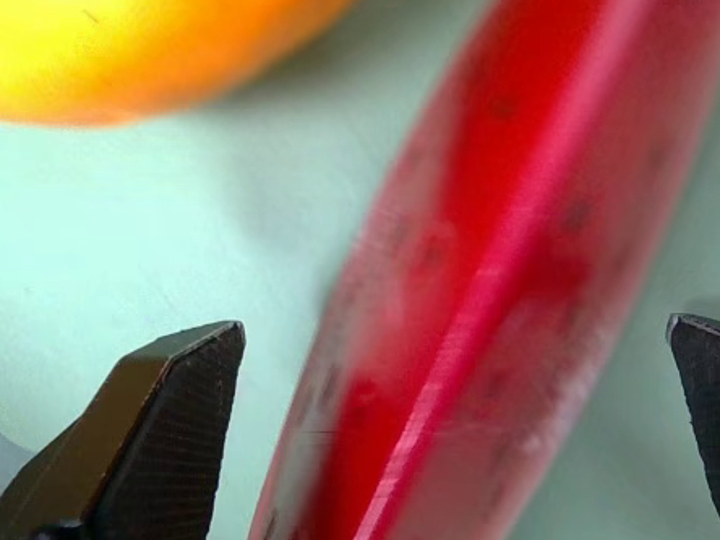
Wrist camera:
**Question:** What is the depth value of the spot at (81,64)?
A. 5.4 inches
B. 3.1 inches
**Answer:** B

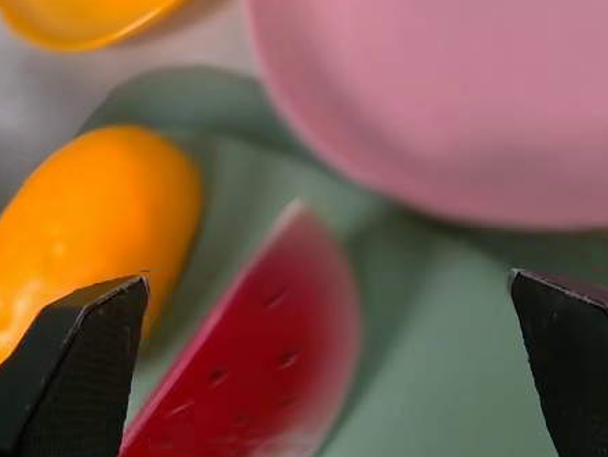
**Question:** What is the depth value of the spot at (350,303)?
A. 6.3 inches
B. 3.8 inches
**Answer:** A

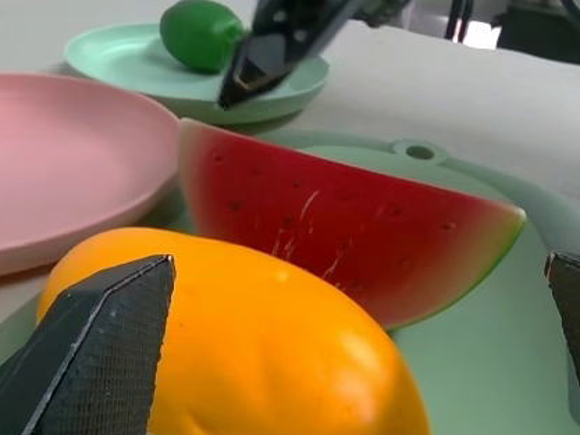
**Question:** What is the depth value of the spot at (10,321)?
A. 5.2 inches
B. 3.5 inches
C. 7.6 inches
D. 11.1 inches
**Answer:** C

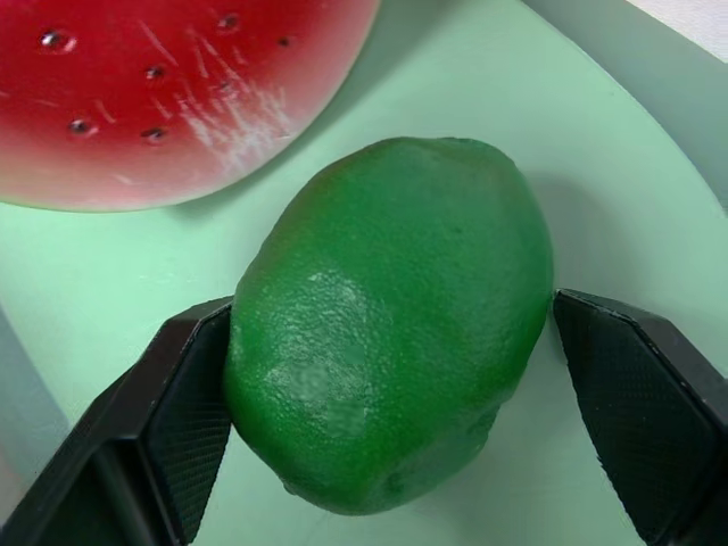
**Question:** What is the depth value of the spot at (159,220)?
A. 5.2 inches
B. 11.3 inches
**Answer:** A

